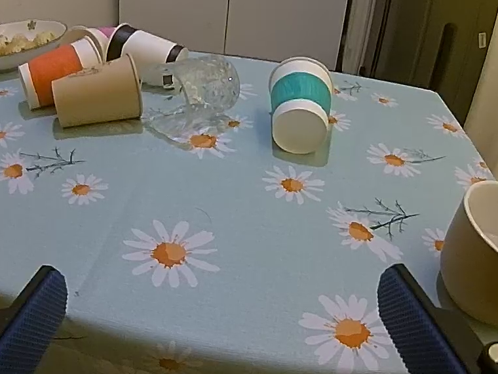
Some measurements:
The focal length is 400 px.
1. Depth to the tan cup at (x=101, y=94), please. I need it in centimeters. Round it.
That's 39 centimeters.
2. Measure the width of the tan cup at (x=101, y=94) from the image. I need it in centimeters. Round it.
I'd say 6 centimeters.
